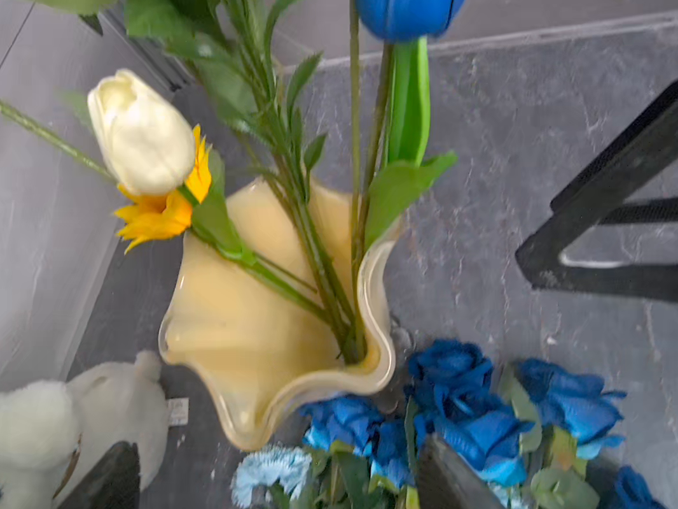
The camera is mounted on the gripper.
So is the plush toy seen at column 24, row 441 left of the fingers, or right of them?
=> left
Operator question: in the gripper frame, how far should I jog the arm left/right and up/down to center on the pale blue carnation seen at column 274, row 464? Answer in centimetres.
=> left: 0.1 centimetres, down: 24.2 centimetres
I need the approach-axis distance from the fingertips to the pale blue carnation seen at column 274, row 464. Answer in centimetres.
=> 17.5 centimetres
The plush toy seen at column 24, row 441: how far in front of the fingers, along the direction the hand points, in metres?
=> 0.162 metres
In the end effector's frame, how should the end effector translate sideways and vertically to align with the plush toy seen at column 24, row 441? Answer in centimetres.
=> left: 19.4 centimetres, down: 19.9 centimetres
